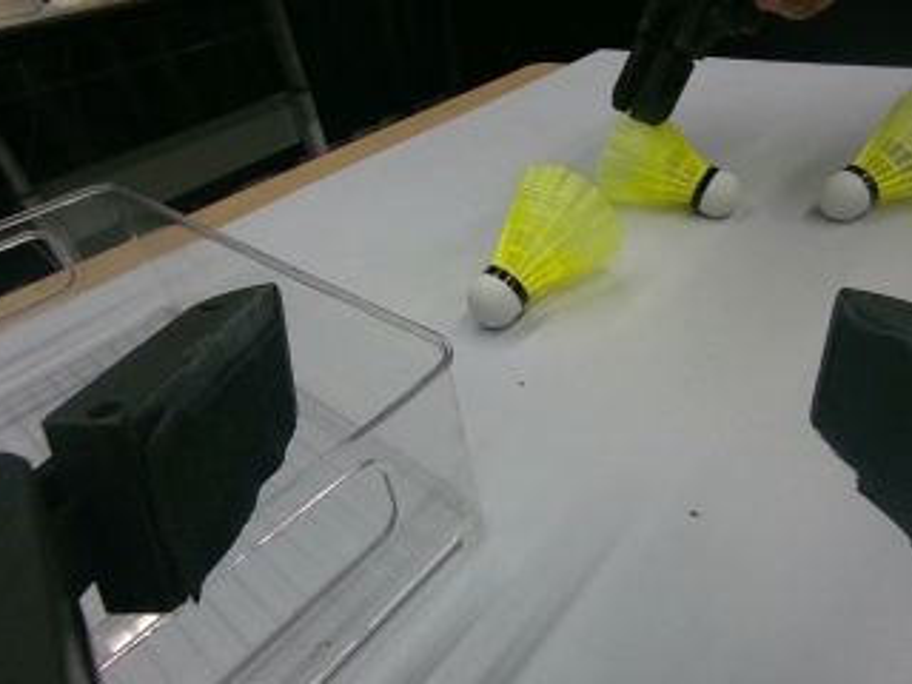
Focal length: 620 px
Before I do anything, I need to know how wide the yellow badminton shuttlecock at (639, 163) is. I'd put it at 1.7 inches.
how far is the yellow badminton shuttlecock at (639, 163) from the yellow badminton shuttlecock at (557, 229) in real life It comes to 4.1 inches.
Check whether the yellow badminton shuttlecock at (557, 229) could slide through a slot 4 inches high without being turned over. yes
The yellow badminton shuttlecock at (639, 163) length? About 3.2 inches, I think.
